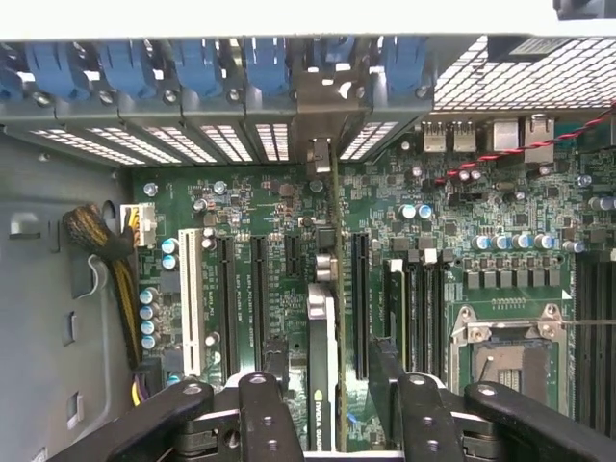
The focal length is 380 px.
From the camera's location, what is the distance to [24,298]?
0.144m

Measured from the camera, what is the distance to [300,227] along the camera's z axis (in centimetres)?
23.3

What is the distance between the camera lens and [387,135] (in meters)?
0.160

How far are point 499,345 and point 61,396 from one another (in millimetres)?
240

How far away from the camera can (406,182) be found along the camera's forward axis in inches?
9.21

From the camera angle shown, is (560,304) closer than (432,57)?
No

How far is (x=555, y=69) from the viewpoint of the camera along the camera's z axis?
14.6cm

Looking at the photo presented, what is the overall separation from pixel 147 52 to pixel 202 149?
0.068 m

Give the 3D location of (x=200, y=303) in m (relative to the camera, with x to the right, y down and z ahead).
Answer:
(-0.063, 0.041, 0.226)

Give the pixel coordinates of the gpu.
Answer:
[322,386]

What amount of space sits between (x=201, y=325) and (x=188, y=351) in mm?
16

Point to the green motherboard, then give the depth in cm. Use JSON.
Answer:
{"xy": [462, 213], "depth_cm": 23.6}

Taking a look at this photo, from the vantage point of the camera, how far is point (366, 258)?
228mm

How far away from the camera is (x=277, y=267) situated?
23.3cm

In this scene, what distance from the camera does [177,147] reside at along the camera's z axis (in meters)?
0.173

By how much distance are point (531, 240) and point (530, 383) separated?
9.2 centimetres

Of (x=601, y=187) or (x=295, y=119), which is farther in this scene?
(x=601, y=187)

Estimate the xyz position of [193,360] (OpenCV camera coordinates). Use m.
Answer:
(-0.066, 0.073, 0.219)

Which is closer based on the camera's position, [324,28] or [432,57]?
[324,28]
